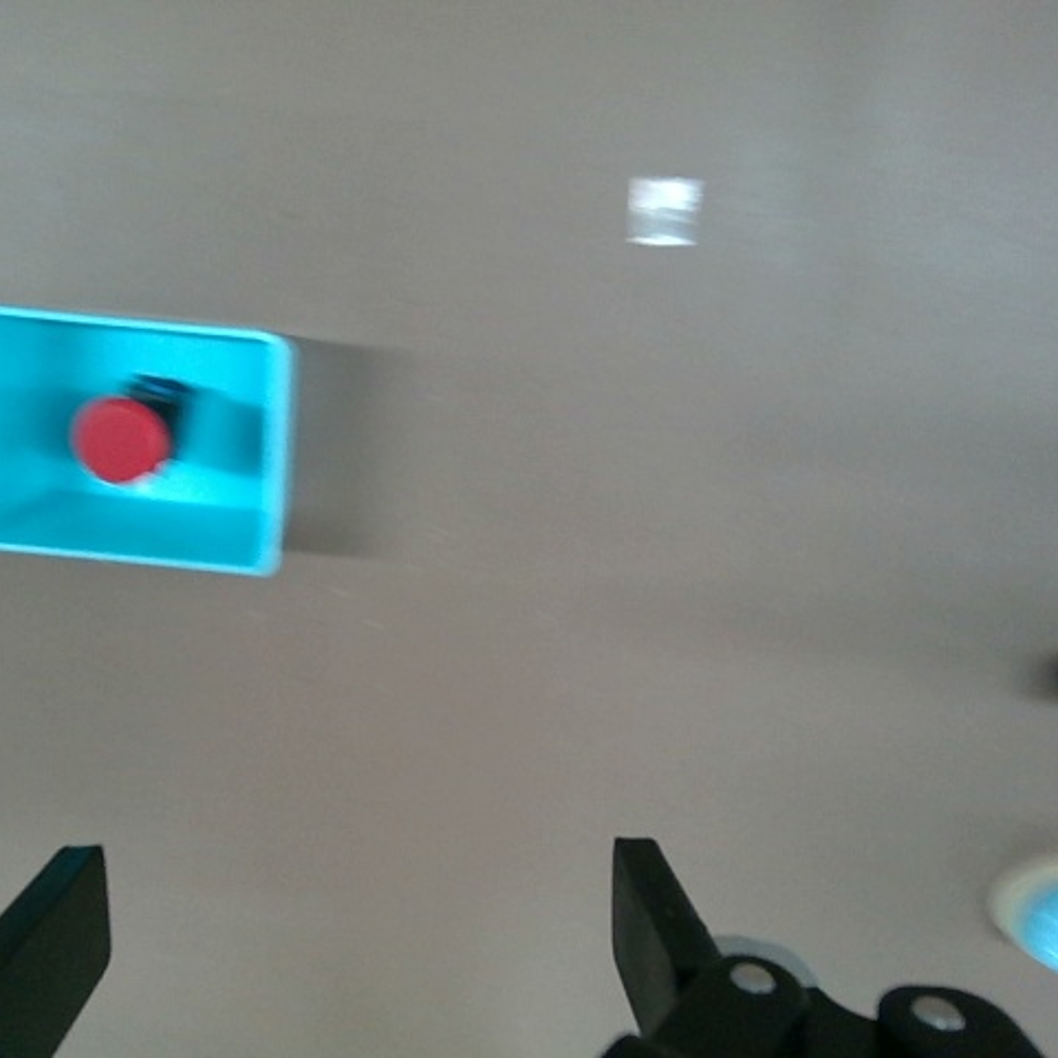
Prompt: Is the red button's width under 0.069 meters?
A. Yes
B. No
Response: A.

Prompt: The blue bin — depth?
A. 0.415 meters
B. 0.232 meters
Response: A.

